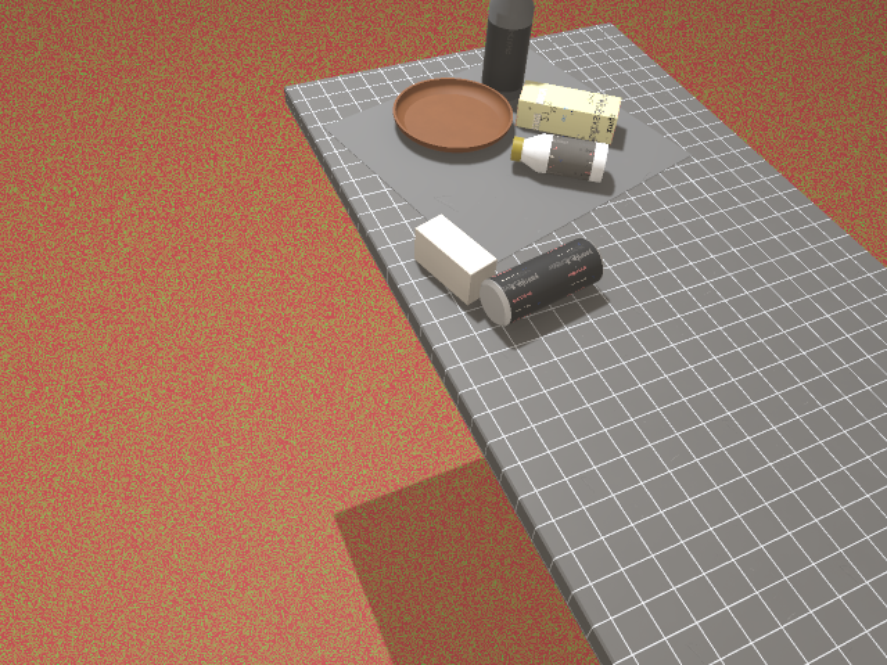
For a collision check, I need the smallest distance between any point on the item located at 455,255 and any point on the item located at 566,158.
Approx. 17 centimetres
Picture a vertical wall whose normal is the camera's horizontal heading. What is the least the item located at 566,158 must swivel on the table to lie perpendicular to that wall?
Approx. 82°
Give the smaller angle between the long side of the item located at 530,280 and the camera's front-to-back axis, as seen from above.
Approx. 53°
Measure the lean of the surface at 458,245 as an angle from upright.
Approx. 90°
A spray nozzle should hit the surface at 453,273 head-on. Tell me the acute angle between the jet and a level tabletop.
Approx. 0°
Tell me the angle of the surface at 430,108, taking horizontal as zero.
Approx. 0°
